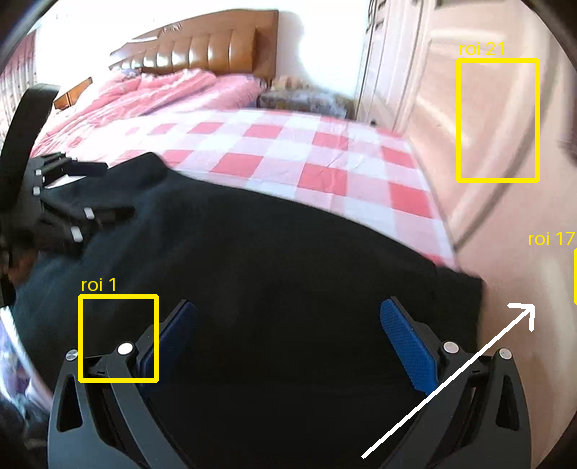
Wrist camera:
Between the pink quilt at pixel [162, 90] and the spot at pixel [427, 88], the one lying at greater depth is the pink quilt at pixel [162, 90].
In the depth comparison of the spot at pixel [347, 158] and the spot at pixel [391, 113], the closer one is the spot at pixel [347, 158].
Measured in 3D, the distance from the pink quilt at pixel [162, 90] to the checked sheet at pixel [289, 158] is 1111 mm.
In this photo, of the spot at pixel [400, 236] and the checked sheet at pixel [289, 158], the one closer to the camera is the spot at pixel [400, 236].
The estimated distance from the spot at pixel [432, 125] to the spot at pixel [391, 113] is 284 mm.
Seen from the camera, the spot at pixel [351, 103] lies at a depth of 1332 mm.
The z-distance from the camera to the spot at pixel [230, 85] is 1028 mm.
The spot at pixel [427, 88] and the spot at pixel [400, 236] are 322 mm apart.
